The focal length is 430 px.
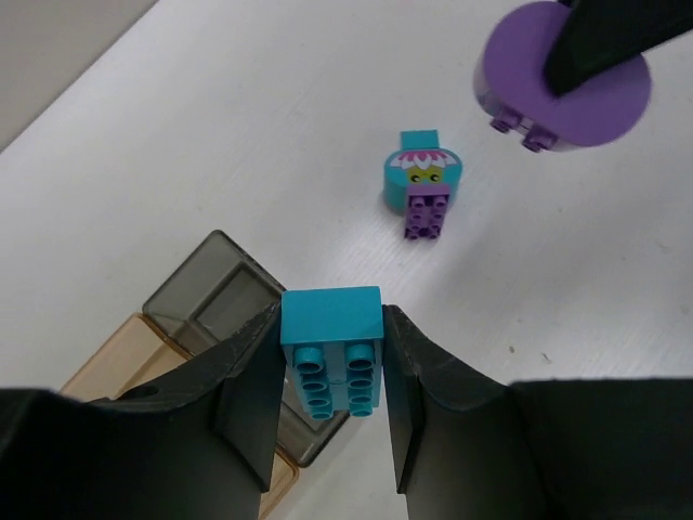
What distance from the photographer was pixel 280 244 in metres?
0.37

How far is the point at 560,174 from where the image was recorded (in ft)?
1.22

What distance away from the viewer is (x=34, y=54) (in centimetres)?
38.4

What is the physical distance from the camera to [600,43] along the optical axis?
0.14 metres

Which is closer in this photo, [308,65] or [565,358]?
[565,358]

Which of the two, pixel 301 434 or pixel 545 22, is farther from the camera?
pixel 301 434

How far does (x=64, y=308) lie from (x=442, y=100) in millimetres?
389

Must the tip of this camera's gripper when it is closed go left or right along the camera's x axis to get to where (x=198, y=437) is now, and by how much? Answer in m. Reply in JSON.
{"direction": "left", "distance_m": 0.017}

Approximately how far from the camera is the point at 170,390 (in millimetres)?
75

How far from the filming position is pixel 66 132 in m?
0.41

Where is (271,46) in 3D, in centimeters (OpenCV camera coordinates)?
(-7.8, -22.0, 42.1)

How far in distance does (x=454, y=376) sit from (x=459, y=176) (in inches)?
10.91

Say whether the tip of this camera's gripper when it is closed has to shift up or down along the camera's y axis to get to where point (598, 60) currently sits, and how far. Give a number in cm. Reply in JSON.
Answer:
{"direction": "up", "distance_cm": 8.7}

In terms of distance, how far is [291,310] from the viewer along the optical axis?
0.13m

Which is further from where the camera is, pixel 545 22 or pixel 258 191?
pixel 258 191

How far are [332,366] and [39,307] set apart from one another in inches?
13.90

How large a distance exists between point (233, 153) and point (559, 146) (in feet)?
0.99

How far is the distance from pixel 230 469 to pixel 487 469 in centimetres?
5.4

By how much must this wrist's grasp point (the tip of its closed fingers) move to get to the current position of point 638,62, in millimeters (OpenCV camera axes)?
(109, -89, 1)

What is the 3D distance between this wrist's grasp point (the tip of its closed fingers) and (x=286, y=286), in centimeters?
21.6

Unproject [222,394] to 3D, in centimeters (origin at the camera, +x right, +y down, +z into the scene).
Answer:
(-2.3, 2.3, 7.7)

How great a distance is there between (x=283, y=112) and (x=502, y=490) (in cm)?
40.5

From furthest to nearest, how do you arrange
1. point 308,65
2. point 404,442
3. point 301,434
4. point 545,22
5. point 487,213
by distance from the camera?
point 308,65 → point 487,213 → point 301,434 → point 545,22 → point 404,442

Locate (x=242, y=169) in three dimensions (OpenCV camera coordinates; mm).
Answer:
(-99, -89, 390)

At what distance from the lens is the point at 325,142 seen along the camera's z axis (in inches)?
15.43

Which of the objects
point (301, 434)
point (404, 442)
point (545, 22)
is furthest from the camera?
point (301, 434)

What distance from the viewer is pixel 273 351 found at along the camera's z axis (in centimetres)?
12.3
